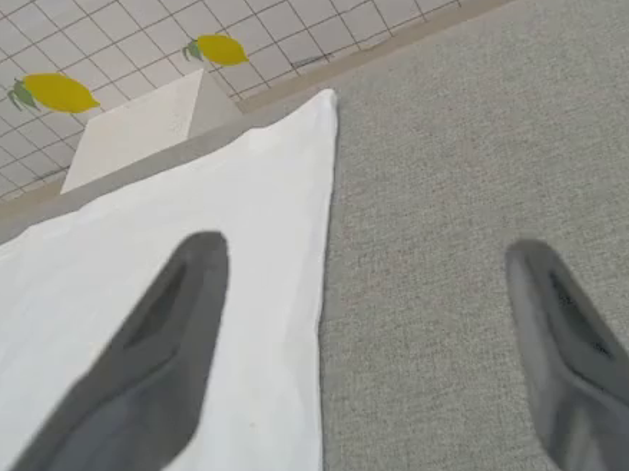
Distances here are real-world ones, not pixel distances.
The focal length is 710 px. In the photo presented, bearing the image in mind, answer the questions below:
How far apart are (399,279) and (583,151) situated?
87 mm

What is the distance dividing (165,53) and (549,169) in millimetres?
805

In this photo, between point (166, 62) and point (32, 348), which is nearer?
point (32, 348)

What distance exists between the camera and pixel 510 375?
224 millimetres

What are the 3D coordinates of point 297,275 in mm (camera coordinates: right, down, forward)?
(-7, 17, 303)

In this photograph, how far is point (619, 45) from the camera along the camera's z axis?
296 millimetres

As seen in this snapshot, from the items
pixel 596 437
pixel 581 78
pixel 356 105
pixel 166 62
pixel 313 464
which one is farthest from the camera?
pixel 166 62

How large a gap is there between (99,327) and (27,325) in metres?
0.064

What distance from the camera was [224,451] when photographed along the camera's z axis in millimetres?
266

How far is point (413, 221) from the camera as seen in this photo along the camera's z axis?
0.289 meters

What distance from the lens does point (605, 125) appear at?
268 mm

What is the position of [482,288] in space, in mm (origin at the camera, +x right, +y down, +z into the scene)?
(60, 19, 251)

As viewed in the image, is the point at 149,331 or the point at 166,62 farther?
the point at 166,62

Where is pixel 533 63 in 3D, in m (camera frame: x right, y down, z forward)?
(0.102, -0.080, 0.317)

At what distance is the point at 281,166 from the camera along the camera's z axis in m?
0.362

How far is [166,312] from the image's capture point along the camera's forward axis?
0.297ft

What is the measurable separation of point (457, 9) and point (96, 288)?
674 millimetres

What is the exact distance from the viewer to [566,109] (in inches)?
11.26

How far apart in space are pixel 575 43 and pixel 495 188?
9.0 cm

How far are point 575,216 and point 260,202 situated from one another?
0.159m

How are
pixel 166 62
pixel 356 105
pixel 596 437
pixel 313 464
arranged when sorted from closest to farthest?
pixel 596 437, pixel 313 464, pixel 356 105, pixel 166 62

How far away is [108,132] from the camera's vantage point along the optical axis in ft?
3.385

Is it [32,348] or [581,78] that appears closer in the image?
[581,78]
